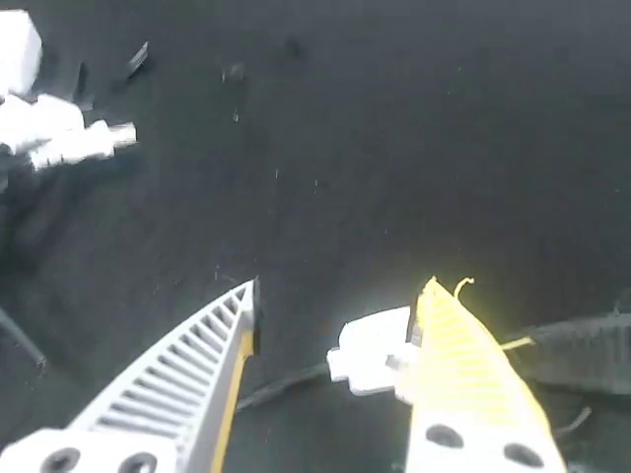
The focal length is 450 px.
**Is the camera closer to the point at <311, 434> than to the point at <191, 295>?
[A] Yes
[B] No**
A

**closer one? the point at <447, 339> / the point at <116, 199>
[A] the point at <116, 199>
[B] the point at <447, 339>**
B

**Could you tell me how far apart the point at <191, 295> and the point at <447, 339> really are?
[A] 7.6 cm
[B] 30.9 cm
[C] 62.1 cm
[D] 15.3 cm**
D

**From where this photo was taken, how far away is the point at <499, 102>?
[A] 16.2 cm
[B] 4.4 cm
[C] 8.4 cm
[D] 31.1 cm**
D

